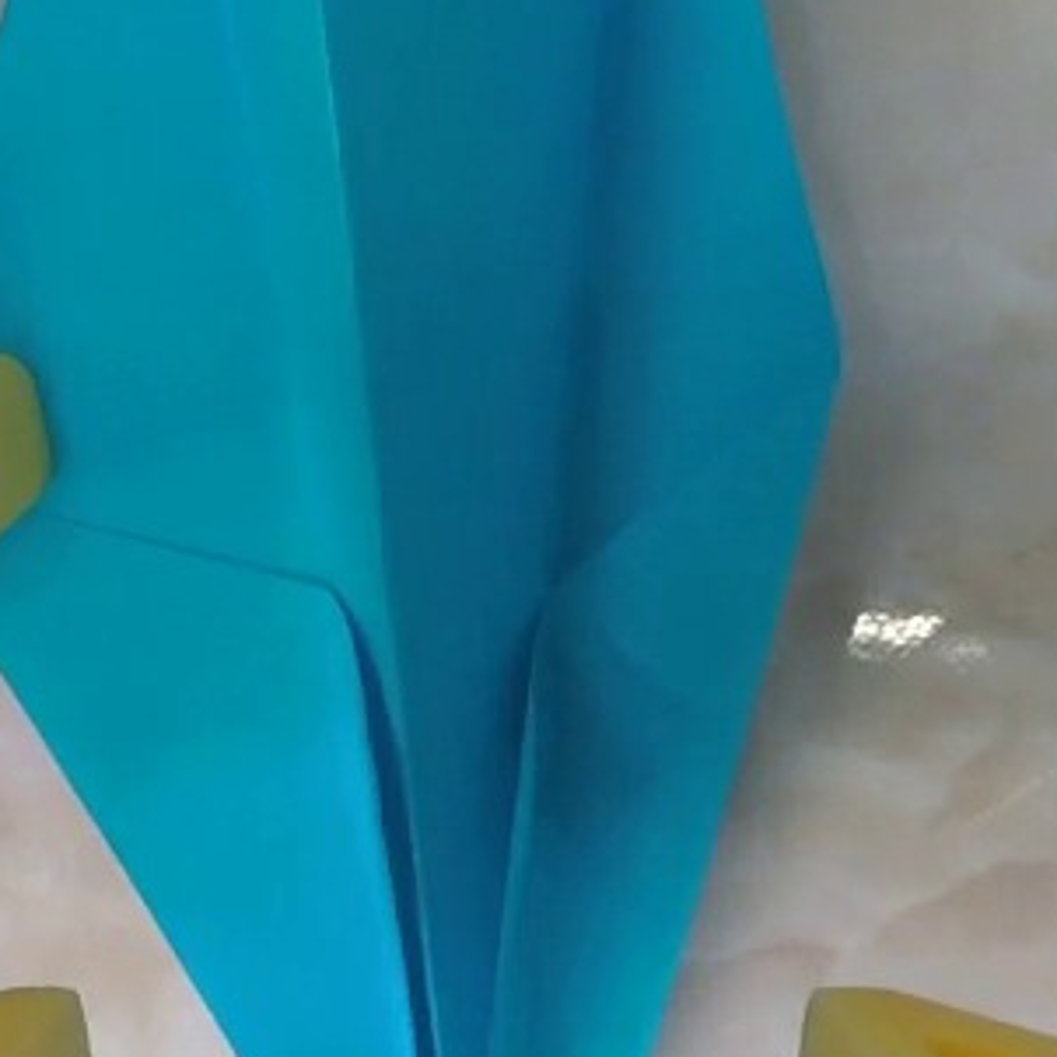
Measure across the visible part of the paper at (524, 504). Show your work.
True size ≈ 8.0 cm
Edge pixels: (41, 377), (786, 573)
Apparent size = √((786 − 41)² + (573 − 377)²) = 770 px
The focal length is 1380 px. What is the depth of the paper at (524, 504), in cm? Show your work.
Distance from the camera = focal length × true size / apparent size = 1380 × 8.0 / 770 = 14.3 cm
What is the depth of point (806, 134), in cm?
15.3
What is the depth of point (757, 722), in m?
0.153
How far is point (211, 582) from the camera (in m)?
0.142
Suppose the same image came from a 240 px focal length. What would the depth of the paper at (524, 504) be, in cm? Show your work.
Distance from the camera = focal length × true size / apparent size = 240 × 8.0 / 770 = 2.5 cm
